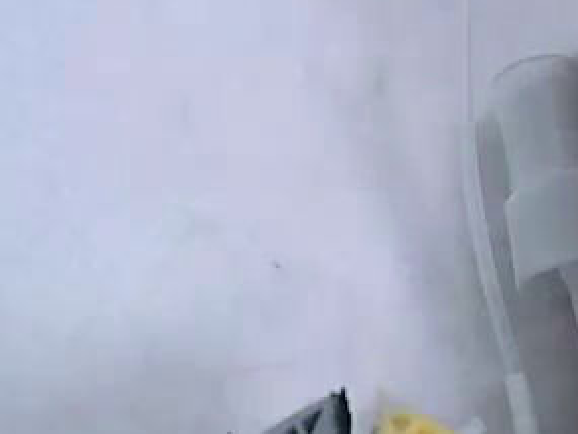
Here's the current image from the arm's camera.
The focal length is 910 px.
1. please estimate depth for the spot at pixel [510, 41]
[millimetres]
188 mm
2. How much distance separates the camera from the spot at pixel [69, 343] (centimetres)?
18.1 cm
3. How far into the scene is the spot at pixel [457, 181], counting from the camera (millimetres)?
180 mm
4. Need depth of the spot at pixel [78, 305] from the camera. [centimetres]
18.3 cm
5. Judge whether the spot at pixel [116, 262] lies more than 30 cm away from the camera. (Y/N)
N
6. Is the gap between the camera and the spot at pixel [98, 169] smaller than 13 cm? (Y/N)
N
